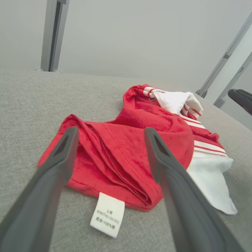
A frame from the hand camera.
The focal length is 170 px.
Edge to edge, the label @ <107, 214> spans 2.6 cm.
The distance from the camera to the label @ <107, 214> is 14.6 cm.
